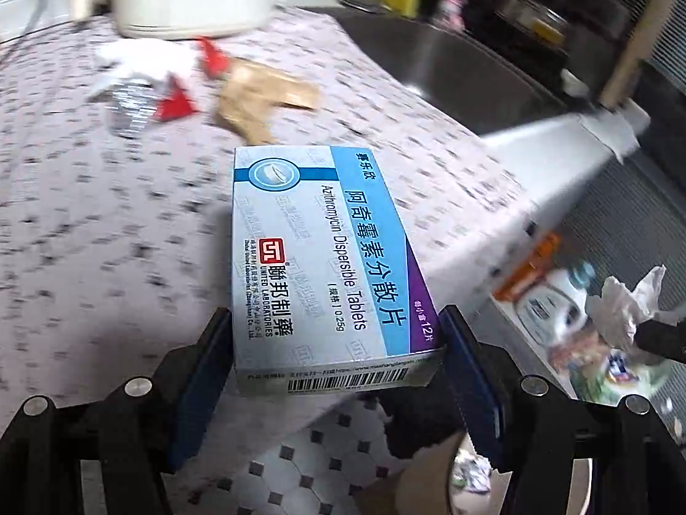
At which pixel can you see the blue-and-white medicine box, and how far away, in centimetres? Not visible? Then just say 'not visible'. [323, 252], 12.6 cm
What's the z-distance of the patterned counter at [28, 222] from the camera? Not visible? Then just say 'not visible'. 18.9 cm.
